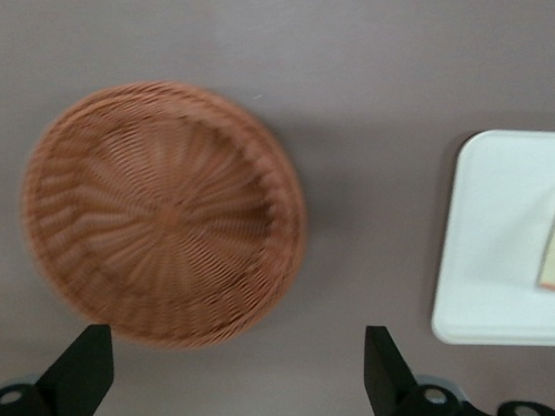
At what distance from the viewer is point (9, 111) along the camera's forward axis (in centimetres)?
46.0

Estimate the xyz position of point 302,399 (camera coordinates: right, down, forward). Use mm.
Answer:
(33, 256, 582)

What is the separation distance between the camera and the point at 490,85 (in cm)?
45.5

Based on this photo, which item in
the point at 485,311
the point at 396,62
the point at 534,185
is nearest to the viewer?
the point at 396,62

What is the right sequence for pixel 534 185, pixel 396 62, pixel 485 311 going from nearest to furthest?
pixel 396 62
pixel 534 185
pixel 485 311

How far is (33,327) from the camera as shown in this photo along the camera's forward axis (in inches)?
21.49

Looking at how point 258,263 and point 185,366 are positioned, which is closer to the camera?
point 258,263

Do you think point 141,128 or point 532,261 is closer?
point 141,128

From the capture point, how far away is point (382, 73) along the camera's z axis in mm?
450

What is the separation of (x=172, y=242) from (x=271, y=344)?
0.185 metres

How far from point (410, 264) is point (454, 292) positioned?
0.068m

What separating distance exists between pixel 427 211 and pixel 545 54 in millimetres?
203

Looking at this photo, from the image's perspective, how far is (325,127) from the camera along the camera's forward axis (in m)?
0.467

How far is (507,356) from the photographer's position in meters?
0.561

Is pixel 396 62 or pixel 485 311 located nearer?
pixel 396 62

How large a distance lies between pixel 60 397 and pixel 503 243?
51.1 cm

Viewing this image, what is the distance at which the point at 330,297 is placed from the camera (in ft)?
1.750

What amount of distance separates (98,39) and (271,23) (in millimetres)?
180

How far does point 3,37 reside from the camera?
17.17 inches

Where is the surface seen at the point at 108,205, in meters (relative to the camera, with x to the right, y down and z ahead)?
(-0.191, -0.003, 0.483)

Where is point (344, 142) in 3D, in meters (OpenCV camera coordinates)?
(0.074, -0.072, 0.473)

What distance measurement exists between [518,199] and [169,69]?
41.6cm

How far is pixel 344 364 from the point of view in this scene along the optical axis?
0.564 m
